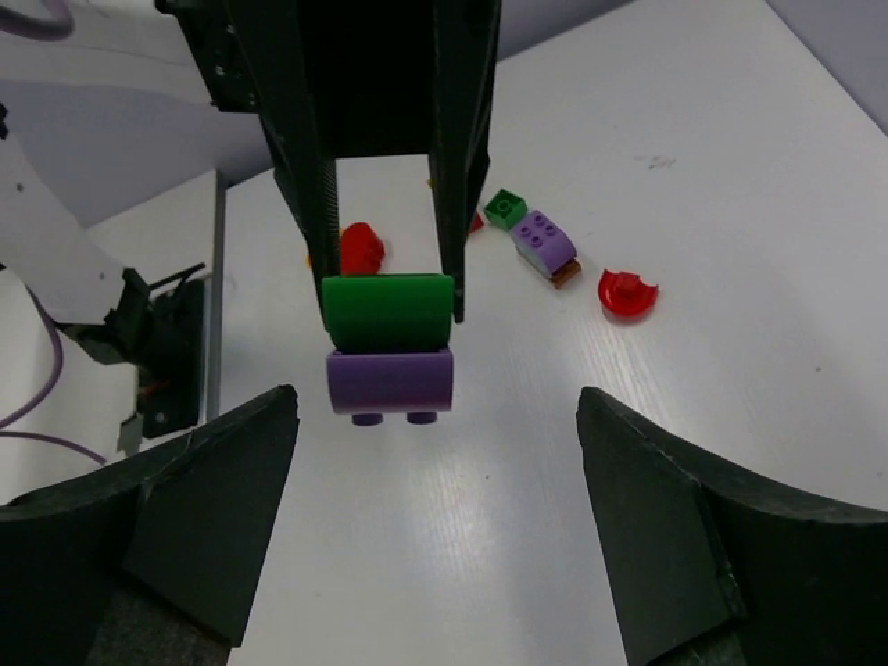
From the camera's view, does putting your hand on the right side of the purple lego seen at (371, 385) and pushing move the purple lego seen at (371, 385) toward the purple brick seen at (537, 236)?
no
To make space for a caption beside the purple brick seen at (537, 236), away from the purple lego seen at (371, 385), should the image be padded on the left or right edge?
right
